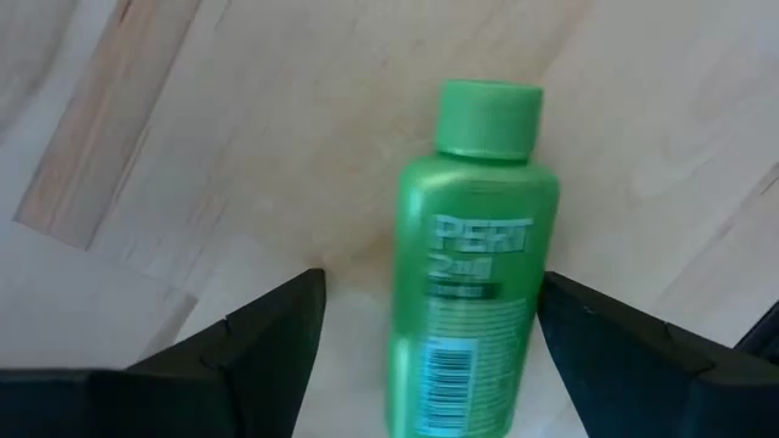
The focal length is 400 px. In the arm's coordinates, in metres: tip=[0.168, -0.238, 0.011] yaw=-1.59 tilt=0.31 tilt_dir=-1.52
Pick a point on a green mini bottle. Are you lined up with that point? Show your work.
Green mini bottle: pixel (475, 268)
Where the gripper would land: (428, 291)
Offset right in the image ≈ 0.004 m
Offset up in the image ≈ 0.015 m
Image right, in the arm's axes = (cos(yaw), sin(yaw)) = (cos(-1.59), sin(-1.59)) = (-0.019, -1.000)
Image up, in the arm's axes = (-sin(yaw), cos(yaw)) = (1.000, -0.019)
Move = offset right × image right + offset up × image up = 0.004 × (-0.019, -1.000) + 0.015 × (1.000, -0.019) = (0.015, -0.004) m
Target = tip + move = (0.168, -0.238) + (0.015, -0.004) = (0.183, -0.242) m
Length of the move = √(0.015² + (-0.004)²) = 0.016 m
Lined up (within 0.02 m)? 0.016 < 0.02, so yes
